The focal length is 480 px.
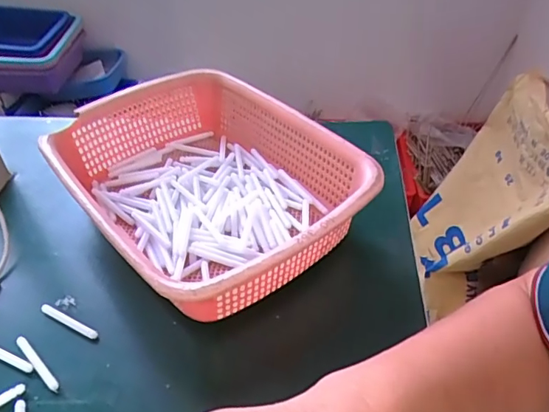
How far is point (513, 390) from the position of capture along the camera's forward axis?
29.6 centimetres

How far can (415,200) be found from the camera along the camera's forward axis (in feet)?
4.55

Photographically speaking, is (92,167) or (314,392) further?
(92,167)

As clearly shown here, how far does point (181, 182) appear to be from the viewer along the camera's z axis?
491 millimetres

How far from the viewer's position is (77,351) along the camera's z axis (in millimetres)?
372

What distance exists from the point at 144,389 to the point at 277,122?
10.81 inches

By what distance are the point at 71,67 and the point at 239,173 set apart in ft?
3.49

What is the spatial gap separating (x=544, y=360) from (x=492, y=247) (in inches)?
29.59

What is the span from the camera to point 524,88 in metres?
1.06

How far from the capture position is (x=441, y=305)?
1142 mm

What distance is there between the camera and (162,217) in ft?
1.49

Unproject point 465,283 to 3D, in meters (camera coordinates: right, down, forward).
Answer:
(0.446, 0.181, 1.123)

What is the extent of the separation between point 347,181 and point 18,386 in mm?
308

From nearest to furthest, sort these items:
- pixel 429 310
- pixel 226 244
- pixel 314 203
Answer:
pixel 226 244, pixel 314 203, pixel 429 310

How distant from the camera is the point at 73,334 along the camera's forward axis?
1.253ft

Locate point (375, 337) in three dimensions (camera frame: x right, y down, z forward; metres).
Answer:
(0.084, 0.109, 0.403)

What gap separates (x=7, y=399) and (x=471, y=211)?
1.09 meters

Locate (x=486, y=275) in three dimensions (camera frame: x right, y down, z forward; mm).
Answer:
(490, 159, 1115)

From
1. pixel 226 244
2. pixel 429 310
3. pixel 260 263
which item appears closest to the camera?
pixel 260 263

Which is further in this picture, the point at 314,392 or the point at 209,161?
the point at 209,161

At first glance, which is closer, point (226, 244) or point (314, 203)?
point (226, 244)

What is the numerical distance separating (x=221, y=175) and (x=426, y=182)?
1027 millimetres

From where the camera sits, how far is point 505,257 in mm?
1060
